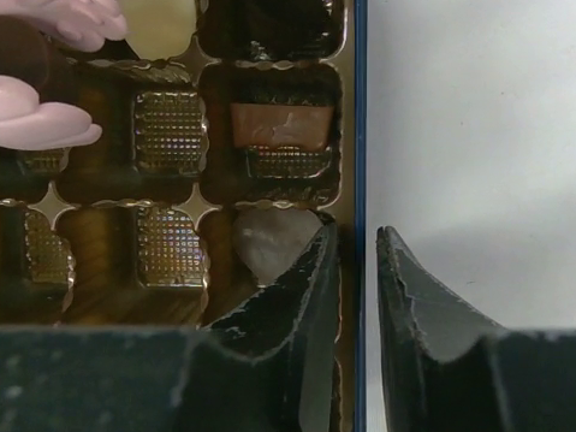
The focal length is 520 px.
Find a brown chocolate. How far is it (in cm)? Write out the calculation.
Location: (269, 126)
Endpoints: (233, 125), (329, 129)
Size in the image = √((329 − 233)² + (129 − 125)²) = 96 px
Real size ≈ 3.3 cm
Distance = focal length × real size ÷ size in the image = 520 × 3.3 ÷ 96 = 17.9 cm
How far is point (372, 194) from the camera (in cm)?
20.5
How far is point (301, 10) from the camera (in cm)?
18.5
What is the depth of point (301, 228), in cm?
17.3
